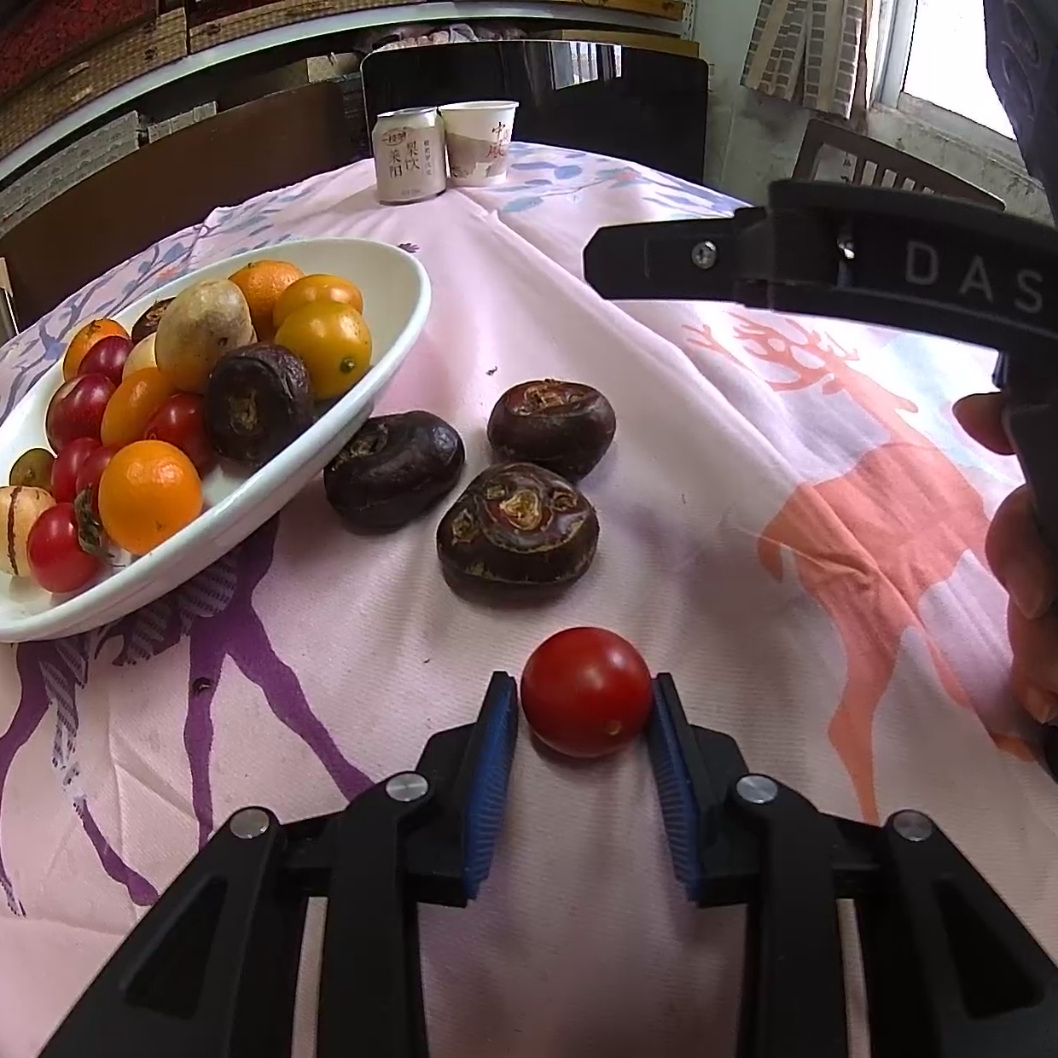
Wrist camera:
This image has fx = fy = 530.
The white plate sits 10.5 centimeters from the camera.
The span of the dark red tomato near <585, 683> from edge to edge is 2.8 centimeters.
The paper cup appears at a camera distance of 33.4 centimeters.
